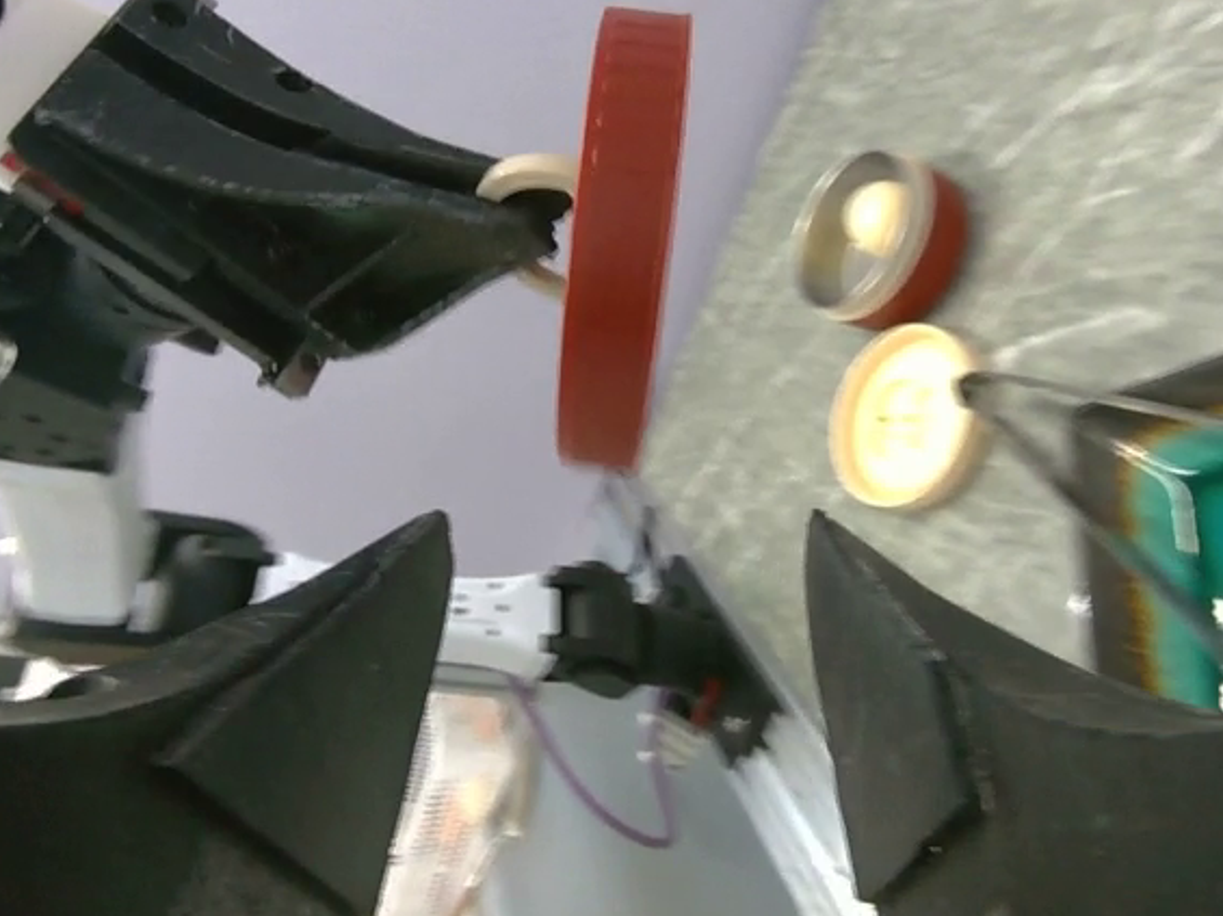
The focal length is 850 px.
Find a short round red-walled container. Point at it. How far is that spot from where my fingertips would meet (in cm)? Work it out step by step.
Where the fingertips would meet: pixel (623, 532), depth ~ 14.9 cm
Short round red-walled container: pixel (940, 237), depth ~ 52.4 cm
Forward = object depth - fingertip depth = 52.4 - 14.9 = 37.5 cm
Right of the fingertips ~ 18.2 cm
Down from the fingertips ~ -13.5 cm
Straight-line distance = sqrt(forward**2 + right**2 + down**2) = sqrt(37.5**2 + 18.2**2 + (-13.5)**2) = 43.8 cm
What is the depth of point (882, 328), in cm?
57.6
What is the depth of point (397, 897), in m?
0.999
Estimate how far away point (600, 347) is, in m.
0.177
